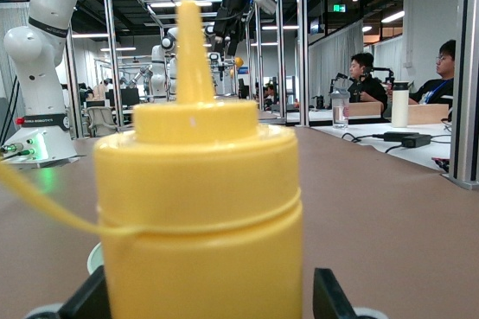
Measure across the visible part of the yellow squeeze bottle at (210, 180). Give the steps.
True size ≈ 5.6 cm
Opposite edges: (97, 180), (297, 180)
Size in pixels = 297 − 97 = 200 px
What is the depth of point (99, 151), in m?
0.09
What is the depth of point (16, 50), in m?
0.91
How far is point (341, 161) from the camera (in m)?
0.85
